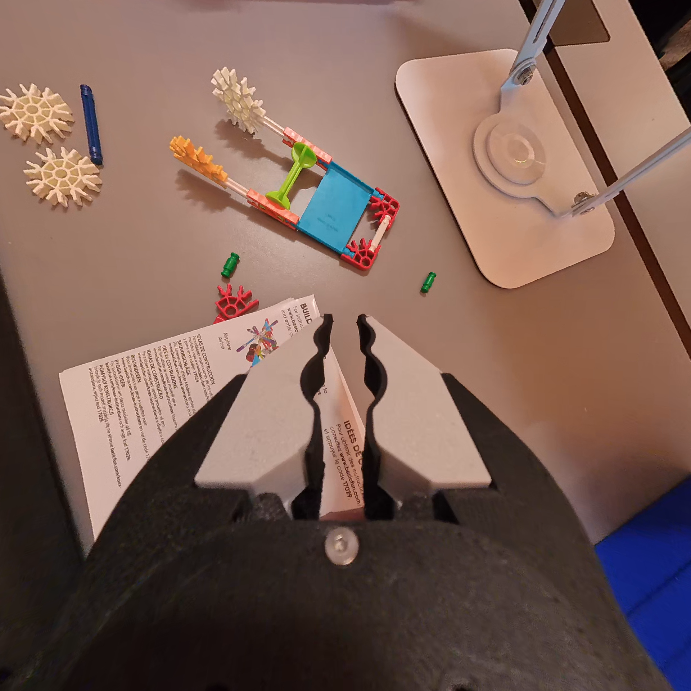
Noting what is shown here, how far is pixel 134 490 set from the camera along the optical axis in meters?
0.06

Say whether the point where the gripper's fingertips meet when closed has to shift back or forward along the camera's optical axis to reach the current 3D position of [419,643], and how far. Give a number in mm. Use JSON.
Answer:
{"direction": "back", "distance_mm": 113}

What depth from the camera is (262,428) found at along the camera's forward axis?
0.07 meters

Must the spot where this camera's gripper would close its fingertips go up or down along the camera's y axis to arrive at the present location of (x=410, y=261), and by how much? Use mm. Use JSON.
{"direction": "up", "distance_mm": 53}

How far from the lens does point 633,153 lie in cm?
31.6

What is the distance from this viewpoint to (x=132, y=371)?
6.49 inches

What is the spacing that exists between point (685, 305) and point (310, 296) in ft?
1.26

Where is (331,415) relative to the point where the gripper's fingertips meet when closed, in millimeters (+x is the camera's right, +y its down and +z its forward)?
(-9, 58, 23)

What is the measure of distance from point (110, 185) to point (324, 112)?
170 mm

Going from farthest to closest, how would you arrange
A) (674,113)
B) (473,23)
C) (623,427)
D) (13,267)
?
(674,113) → (473,23) → (623,427) → (13,267)

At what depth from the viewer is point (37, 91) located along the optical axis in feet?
0.61

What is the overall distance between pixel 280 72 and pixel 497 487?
0.32 metres

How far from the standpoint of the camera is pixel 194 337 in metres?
0.17

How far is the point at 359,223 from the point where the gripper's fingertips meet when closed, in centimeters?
11.3

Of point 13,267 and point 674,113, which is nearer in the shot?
point 13,267

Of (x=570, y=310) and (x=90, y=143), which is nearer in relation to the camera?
(x=90, y=143)

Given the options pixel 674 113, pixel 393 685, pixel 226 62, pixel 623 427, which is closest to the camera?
pixel 393 685

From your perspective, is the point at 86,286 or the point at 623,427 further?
the point at 623,427

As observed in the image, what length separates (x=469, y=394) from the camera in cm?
8.7

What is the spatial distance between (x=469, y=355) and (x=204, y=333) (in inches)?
7.61

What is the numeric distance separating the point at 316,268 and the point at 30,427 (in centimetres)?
18.8

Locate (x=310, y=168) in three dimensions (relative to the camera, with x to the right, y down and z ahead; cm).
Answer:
(-2.8, -13.9, 22.8)

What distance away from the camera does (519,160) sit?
26.2 centimetres

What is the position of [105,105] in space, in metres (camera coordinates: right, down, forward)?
(-0.165, -0.166, 0.200)

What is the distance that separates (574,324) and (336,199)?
0.23m

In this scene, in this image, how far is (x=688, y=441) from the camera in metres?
0.27

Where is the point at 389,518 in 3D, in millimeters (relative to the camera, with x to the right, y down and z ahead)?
(28, 111, 185)
